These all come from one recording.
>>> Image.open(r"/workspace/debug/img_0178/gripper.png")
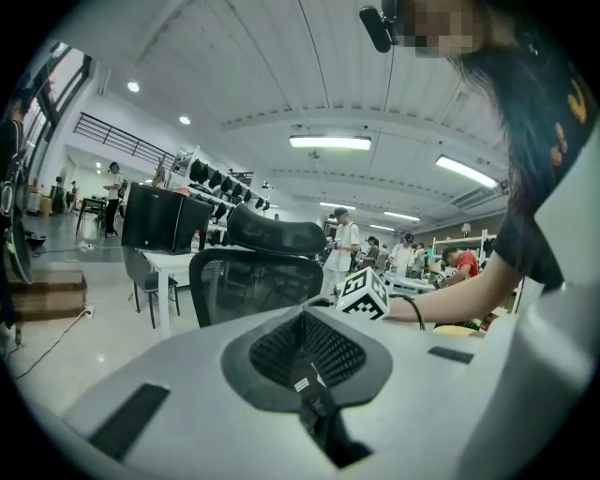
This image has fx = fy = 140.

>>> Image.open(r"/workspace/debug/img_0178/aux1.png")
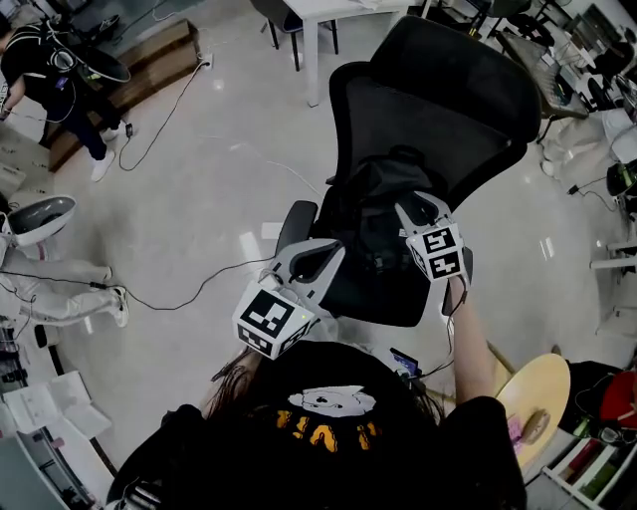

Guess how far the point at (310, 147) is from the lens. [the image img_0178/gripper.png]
2.42 meters
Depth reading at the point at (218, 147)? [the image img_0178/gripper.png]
2.26 meters
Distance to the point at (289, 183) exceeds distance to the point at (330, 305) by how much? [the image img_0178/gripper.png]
3.86 meters
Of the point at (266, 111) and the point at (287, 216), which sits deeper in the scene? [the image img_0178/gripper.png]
The point at (287, 216)
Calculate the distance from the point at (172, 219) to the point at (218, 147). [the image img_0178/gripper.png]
2.26 meters
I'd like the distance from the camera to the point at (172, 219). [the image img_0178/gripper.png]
0.86 meters
